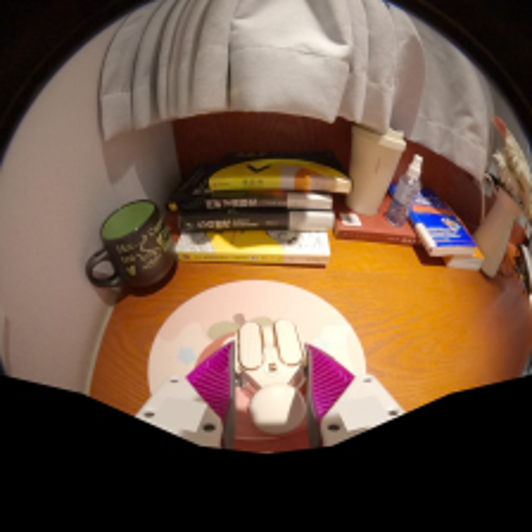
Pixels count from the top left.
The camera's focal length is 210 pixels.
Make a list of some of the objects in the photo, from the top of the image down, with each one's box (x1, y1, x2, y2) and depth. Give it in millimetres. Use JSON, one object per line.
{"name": "beige cup", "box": [347, 126, 406, 216], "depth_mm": 251}
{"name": "book", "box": [171, 152, 352, 204], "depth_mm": 280}
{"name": "clear spray bottle", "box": [385, 154, 423, 226], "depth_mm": 258}
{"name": "book", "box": [166, 190, 332, 211], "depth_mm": 269}
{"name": "book", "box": [332, 195, 420, 245], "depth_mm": 309}
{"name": "black mug", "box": [86, 200, 176, 290], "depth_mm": 187}
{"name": "book", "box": [178, 209, 335, 233], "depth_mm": 273}
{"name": "book", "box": [176, 230, 330, 266], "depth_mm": 273}
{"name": "round pink placemat", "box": [147, 280, 366, 451], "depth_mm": 218}

